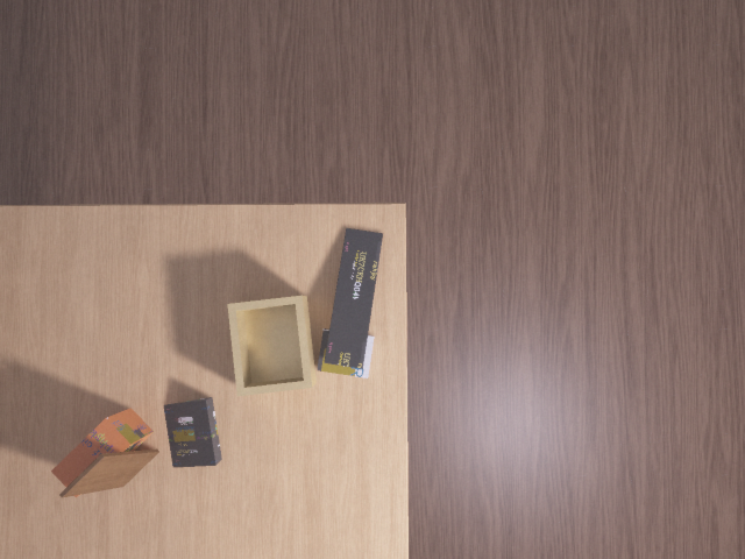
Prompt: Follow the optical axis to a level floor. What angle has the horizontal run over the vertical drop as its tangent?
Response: 2°

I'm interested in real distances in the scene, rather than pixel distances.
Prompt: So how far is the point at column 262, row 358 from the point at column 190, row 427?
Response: 11.9 cm

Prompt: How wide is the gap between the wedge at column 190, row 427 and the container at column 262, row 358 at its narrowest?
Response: 4.3 cm

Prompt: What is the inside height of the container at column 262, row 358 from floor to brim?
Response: 5.3 cm

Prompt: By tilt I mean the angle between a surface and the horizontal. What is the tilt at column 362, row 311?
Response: 12°

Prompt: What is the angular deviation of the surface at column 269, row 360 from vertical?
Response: 90°

